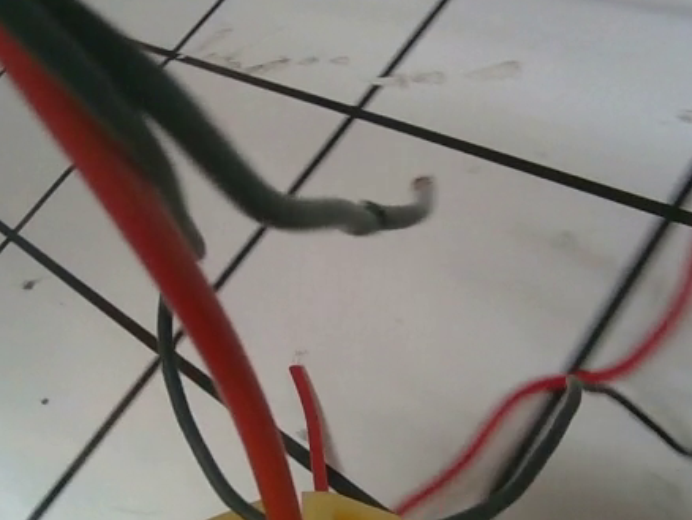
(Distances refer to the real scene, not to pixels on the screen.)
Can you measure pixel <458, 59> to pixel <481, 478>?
0.134 m
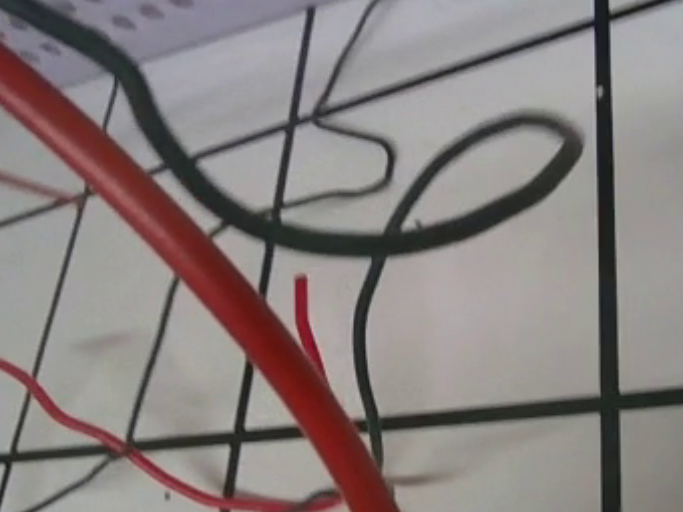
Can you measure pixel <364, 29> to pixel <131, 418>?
0.138 m
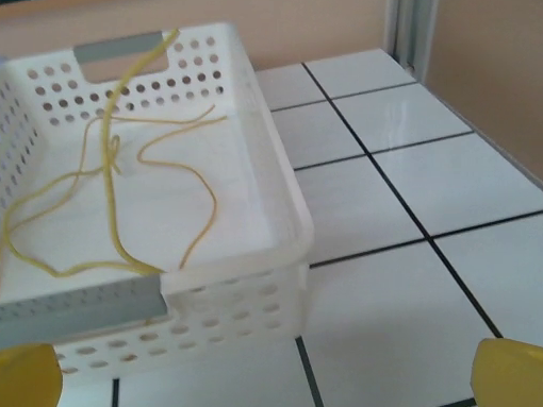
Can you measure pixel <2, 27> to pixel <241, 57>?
0.274 m
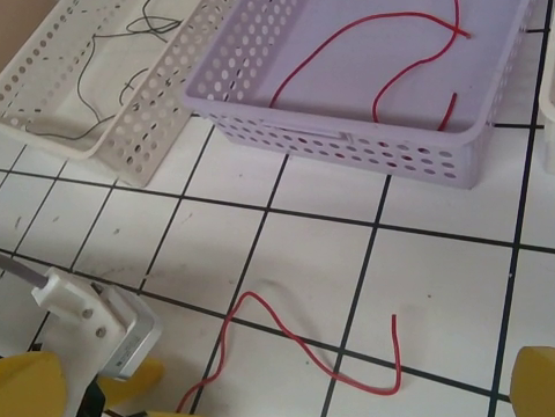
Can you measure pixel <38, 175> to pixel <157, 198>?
0.207 m
